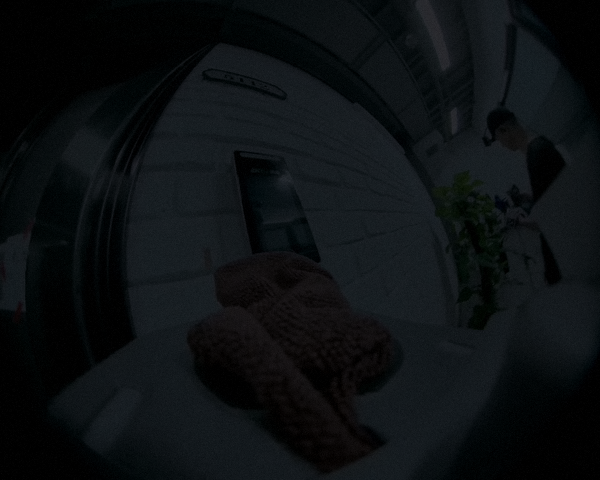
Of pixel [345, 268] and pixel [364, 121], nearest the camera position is pixel [345, 268].
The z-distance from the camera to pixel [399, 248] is 36.1 cm.
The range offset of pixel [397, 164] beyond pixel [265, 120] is 72.6 cm.
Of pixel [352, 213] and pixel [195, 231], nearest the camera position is pixel [195, 231].
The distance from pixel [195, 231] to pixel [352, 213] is 26.2 cm.
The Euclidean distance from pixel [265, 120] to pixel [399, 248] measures 47.2 cm.
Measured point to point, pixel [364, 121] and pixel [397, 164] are 56.7 cm apart.
